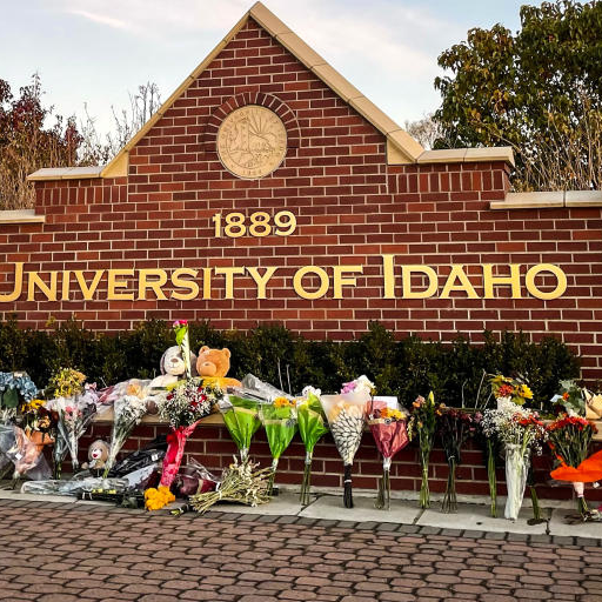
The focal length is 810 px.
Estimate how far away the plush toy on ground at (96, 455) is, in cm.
684.8
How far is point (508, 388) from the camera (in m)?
5.949
